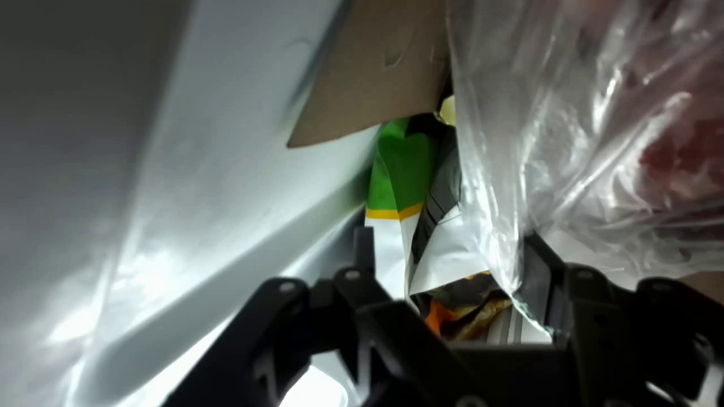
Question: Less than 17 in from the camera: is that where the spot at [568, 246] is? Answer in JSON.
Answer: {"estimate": true}

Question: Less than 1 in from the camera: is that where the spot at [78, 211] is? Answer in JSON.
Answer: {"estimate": false}

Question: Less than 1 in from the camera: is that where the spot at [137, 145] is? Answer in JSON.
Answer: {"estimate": false}

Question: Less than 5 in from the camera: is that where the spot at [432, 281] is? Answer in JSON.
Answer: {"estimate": false}

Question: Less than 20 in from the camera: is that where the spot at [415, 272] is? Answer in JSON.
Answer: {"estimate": true}

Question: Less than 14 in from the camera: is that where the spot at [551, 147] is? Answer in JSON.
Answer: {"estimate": true}

